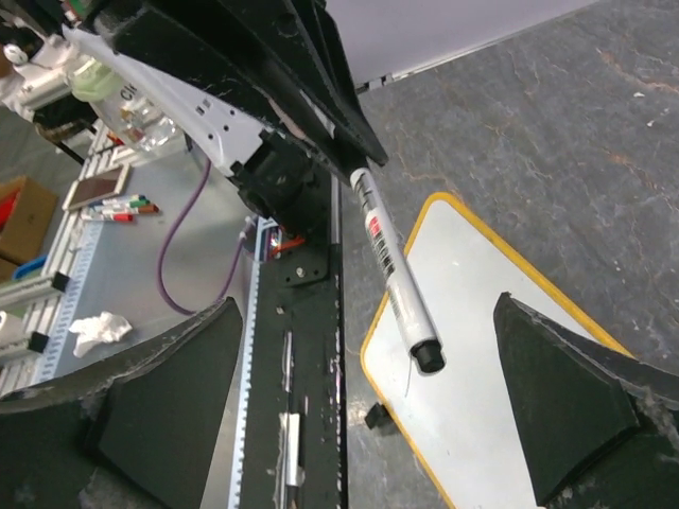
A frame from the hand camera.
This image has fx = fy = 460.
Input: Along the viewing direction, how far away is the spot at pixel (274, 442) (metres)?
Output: about 0.489 meters
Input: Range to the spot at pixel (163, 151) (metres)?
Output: about 0.888 meters
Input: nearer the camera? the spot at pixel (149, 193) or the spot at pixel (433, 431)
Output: the spot at pixel (433, 431)
